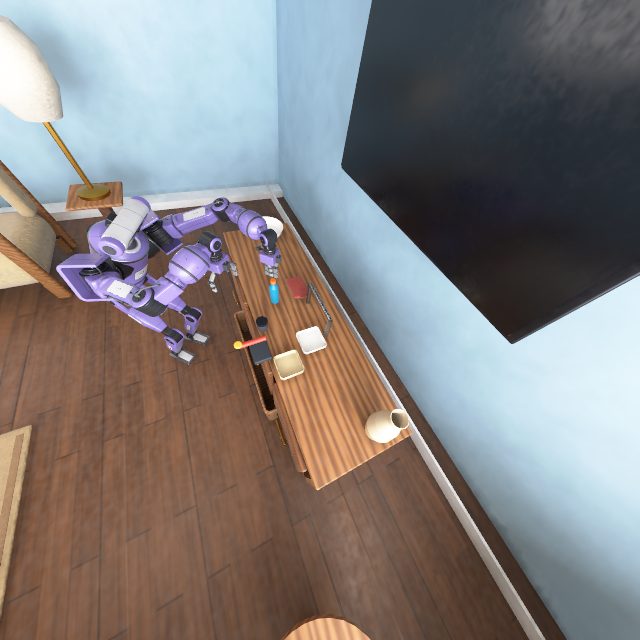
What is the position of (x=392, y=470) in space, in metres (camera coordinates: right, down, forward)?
(0.558, 1.159, 1.729)

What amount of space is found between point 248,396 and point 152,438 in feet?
2.31

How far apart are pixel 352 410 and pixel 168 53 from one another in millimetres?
3658

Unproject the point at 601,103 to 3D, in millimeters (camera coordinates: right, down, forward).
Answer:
(705, -542, 562)

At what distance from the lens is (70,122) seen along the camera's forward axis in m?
2.29

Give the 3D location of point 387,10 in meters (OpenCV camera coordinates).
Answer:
(0.295, -1.351, 0.980)

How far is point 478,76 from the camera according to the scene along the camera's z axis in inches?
30.08

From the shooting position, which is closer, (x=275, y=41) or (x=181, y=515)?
(x=181, y=515)

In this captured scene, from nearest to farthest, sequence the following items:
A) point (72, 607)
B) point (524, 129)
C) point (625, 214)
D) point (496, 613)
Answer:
point (625, 214) < point (524, 129) < point (72, 607) < point (496, 613)

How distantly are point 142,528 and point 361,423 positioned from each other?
5.001 feet

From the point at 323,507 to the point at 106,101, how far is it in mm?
4204

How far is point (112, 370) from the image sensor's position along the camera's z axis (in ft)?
6.08

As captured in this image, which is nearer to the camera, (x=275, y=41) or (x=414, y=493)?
(x=414, y=493)

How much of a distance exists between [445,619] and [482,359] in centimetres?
157.0

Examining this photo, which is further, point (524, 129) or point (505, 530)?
point (505, 530)

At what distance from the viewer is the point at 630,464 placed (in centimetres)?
89.7

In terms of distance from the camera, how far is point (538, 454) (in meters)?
1.20

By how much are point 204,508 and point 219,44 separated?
413.9cm

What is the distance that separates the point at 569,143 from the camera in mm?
627

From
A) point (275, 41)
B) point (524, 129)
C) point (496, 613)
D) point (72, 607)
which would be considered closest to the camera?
point (524, 129)

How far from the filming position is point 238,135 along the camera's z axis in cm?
294.0

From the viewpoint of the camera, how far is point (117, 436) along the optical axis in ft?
5.30

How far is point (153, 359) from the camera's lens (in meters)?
1.95
